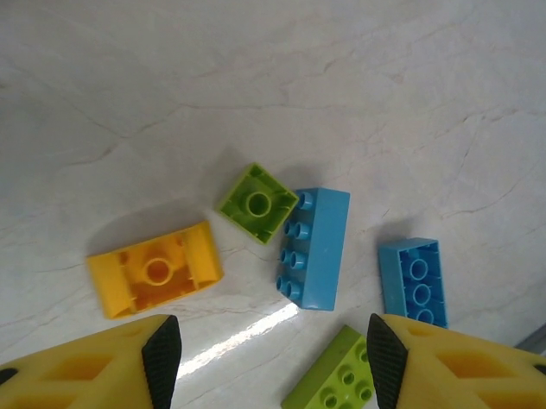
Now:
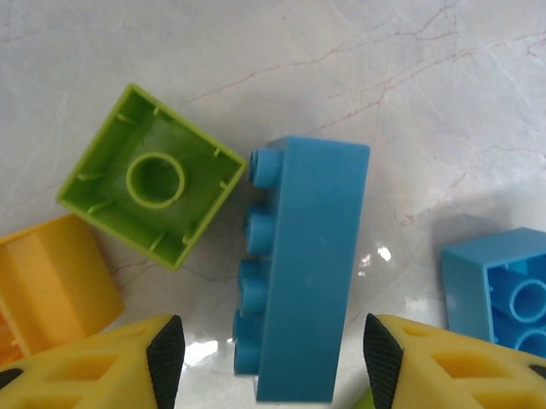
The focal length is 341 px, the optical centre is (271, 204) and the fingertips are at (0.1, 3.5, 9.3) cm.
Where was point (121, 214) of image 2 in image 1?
[243, 219]
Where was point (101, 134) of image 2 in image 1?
[240, 182]
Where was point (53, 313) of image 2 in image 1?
[205, 267]
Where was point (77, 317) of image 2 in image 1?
[214, 270]
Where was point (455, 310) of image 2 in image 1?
[386, 279]
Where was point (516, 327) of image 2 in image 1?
[413, 283]
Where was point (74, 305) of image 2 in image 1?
[214, 264]
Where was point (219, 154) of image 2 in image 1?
[287, 193]
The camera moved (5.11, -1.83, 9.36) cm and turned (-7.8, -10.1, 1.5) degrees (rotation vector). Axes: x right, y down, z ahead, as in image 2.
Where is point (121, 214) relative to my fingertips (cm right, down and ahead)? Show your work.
In image 1: (243, 219)
Lens distortion: small
With the camera's turn undone = (243, 219) rotated by (7.8, 10.1, -1.5) degrees = (303, 172)
Disparity in x = 303 - 121 = 182 px
Pixels from centre = 303 - 271 = 32 px
Depth = (focal length * move right - pixels from centre * move ahead) / disparity = (341 * 5.11 - 32 * 9.36) / 182 = (1742.51 - 299.52) / 182 = 1442.99 / 182 = 7.9 cm
Right of the camera = (x - centre x) * depth / focal length = (121 - 271) * 7.9 / 341 = -3.5 cm
Down from the camera = (y - centre y) * depth / focal length = (214 - 204) * 7.9 / 341 = 0.2 cm
From the fingertips = (right, down, depth) - fingertips = (-3.5, 0.2, 7.9) - (0.1, 3.5, 9.3) = (-3.6, -3.3, -1.4) cm
If I closed now, would that point be between the fingertips? no
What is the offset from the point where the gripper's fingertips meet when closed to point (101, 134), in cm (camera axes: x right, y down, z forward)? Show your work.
In image 1: (240, 182)
Lens distortion: small
With the camera's turn undone = (240, 182) rotated by (7.8, 10.1, -1.5) degrees = (299, 135)
Disparity in x = 299 - 101 = 198 px
Pixels from centre = 299 - 271 = 28 px
Depth = (focal length * move right - pixels from centre * move ahead) / disparity = (341 * 5.11 - 28 * 9.36) / 198 = (1742.51 - 262.08) / 198 = 1480.43 / 198 = 7.5 cm
Right of the camera = (x - centre x) * depth / focal length = (101 - 271) * 7.5 / 341 = -3.7 cm
Down from the camera = (y - centre y) * depth / focal length = (134 - 204) * 7.5 / 341 = -1.5 cm
From the fingertips = (right, down, depth) - fingertips = (-3.7, -1.5, 7.5) - (0.1, 3.5, 9.3) = (-3.8, -5.0, -1.8) cm
If I closed now, would that point be between the fingertips? no
